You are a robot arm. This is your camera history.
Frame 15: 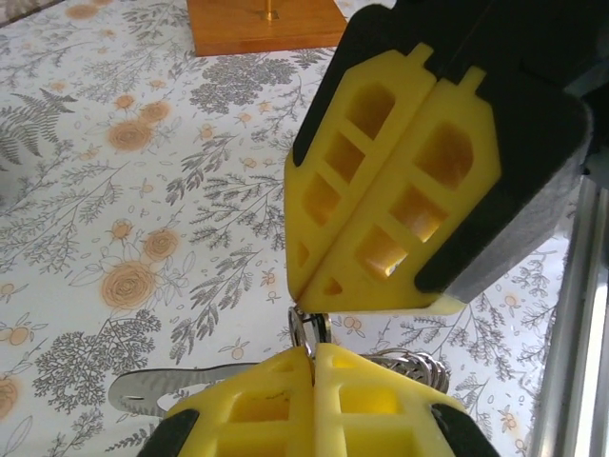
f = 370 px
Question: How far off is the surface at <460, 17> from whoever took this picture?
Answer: about 0.064m

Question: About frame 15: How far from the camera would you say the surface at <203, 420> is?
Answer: about 0.062m

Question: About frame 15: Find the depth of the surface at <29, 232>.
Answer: about 0.309m

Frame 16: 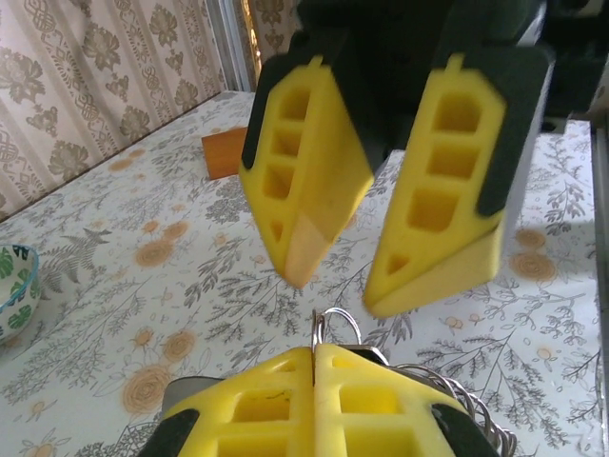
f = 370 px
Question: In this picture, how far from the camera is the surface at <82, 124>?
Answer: about 0.603m

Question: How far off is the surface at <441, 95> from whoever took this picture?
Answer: about 0.089m

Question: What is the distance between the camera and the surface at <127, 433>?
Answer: about 0.272m

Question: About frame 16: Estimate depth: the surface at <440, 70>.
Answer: about 0.090m

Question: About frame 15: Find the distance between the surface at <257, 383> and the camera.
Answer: about 0.073m

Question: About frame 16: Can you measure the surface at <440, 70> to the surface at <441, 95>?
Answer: about 0.007m

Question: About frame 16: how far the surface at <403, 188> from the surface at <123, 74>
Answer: about 0.708m

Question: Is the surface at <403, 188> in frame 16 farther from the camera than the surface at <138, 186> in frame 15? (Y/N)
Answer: N

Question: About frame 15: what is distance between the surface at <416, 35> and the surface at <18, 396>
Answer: about 0.309m

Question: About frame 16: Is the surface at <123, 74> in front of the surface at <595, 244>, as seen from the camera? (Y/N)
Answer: N

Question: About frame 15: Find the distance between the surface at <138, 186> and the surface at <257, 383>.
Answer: about 0.319m

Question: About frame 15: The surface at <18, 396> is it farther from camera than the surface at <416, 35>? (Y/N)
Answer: Y

